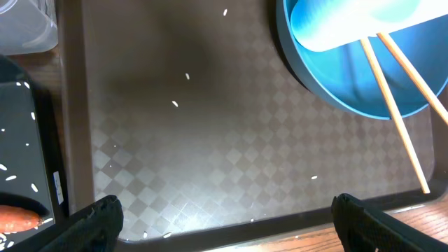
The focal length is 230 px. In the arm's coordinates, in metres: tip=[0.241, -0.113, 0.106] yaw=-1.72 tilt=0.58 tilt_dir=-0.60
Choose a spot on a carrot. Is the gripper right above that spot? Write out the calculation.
Carrot: pixel (19, 220)
Where the gripper would land: (189, 171)
Gap right in the picture ≈ -0.120 m
Gap up in the picture ≈ -0.029 m
Picture right, in the arm's axes = (cos(yaw), sin(yaw)) = (cos(-1.72), sin(-1.72)) = (-0.149, -0.989)
Picture up, in the arm's axes = (-sin(yaw), cos(yaw)) = (0.989, -0.149)
Move = gap right × picture right + gap up × picture up = -0.120 × (-0.149, -0.989) + (-0.029) × (0.989, -0.149) = (-0.011, 0.123) m
Goal = tip + move = (0.241, -0.113) + (-0.011, 0.123) = (0.230, 0.010) m
Length of the move = √((-0.011)² + 0.123²) = 0.123 m
Lined up (within 0.02 m)? 0.123 ≥ 0.02, so no
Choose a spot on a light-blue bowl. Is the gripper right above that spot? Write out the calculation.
Light-blue bowl: pixel (333, 71)
Where the gripper would land: (189, 171)
Gap right in the picture ≈ 0.152 m
Gap up in the picture ≈ 0.104 m
Picture right, in the arm's axes = (cos(yaw), sin(yaw)) = (cos(-1.72), sin(-1.72)) = (-0.149, -0.989)
Picture up, in the arm's axes = (-sin(yaw), cos(yaw)) = (0.989, -0.149)
Move = gap right × picture right + gap up × picture up = 0.152 × (-0.149, -0.989) + 0.104 × (0.989, -0.149) = (0.080, -0.166) m
Goal = tip + move = (0.241, -0.113) + (0.080, -0.166) = (0.321, -0.279) m
Length of the move = √(0.080² + (-0.166)²) = 0.184 m
Lined up (within 0.02 m)? 0.184 ≥ 0.02, so no
